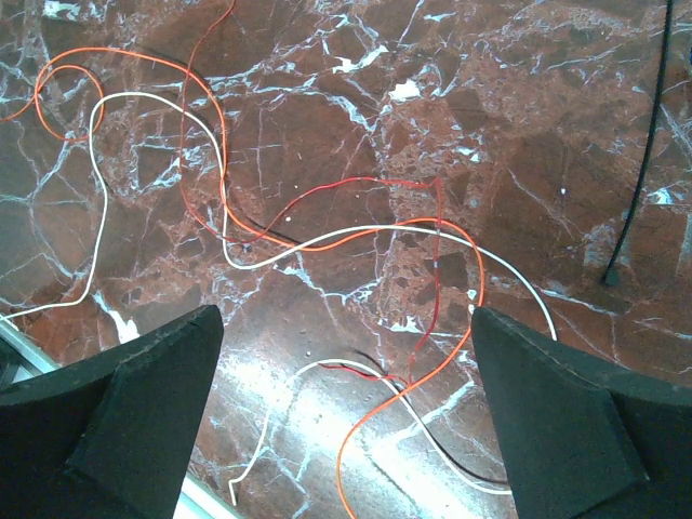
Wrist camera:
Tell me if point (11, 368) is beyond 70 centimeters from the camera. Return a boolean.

False

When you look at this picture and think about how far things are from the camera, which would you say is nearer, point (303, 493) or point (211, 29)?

point (303, 493)

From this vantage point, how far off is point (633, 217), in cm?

24.4

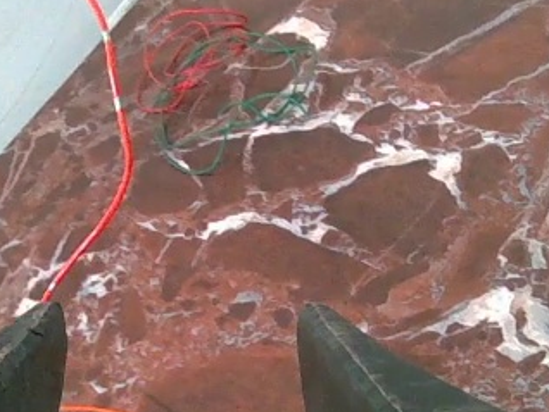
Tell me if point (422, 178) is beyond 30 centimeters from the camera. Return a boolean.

True

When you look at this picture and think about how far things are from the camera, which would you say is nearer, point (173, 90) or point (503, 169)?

point (503, 169)

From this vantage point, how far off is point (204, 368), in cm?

36.1

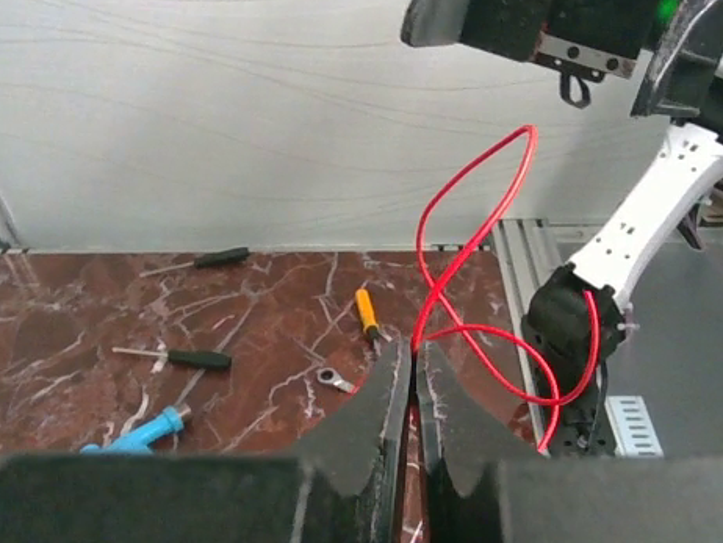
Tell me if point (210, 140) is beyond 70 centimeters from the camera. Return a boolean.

True

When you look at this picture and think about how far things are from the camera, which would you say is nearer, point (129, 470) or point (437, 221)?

point (129, 470)

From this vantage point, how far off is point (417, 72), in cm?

76.3

